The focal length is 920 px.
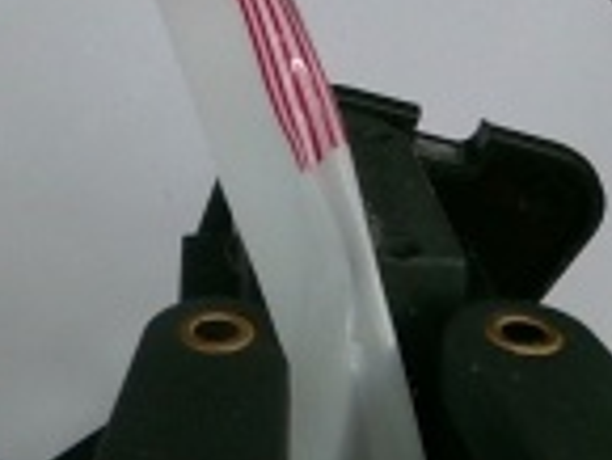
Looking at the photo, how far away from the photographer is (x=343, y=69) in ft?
1.231

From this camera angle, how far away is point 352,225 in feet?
0.304

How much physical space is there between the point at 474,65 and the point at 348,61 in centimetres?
5.8

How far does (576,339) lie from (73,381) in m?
0.237

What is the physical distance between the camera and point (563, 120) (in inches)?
15.59

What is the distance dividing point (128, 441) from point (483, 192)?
0.418 feet

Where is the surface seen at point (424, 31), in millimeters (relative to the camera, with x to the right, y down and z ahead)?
(51, -86, 396)

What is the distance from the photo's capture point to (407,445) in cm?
7.9

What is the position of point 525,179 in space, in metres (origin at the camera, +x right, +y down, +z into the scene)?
(0.041, -0.010, 0.177)

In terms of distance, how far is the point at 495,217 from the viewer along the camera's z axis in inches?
7.21

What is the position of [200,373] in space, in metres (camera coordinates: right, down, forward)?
(-0.008, 0.011, 0.070)

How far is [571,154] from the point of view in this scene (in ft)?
0.573

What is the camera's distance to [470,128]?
380mm

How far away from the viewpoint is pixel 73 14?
35.1cm

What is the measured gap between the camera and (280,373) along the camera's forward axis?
7.0cm

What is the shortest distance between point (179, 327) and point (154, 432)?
0.013 m
